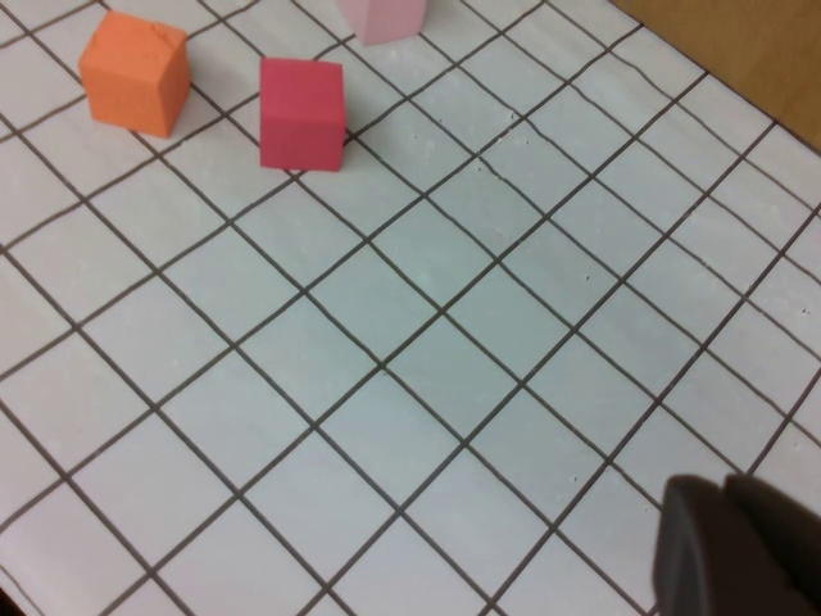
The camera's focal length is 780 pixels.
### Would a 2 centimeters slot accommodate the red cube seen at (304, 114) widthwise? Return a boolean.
False

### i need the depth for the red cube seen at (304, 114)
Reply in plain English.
The red cube seen at (304, 114) is at a depth of 34.6 centimeters.

